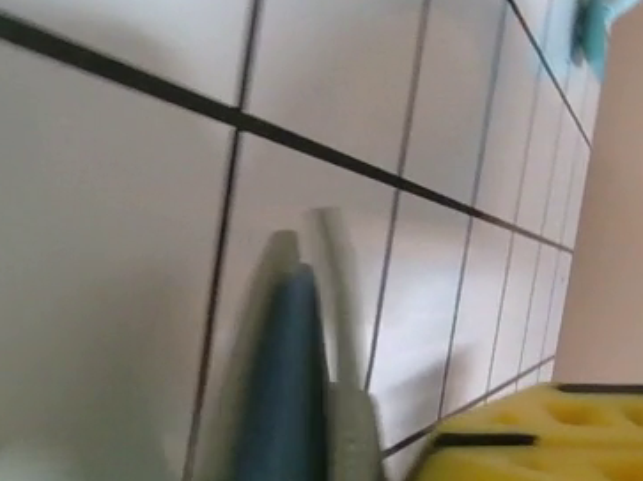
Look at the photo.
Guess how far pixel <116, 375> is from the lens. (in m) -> About 0.123 m
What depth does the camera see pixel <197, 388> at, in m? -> About 0.147 m
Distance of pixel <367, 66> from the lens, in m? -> About 0.203 m
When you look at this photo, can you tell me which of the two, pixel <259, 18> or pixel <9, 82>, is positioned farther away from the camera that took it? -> Pixel <259, 18>
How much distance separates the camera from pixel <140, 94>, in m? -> About 0.120 m
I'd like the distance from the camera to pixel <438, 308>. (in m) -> About 0.301 m
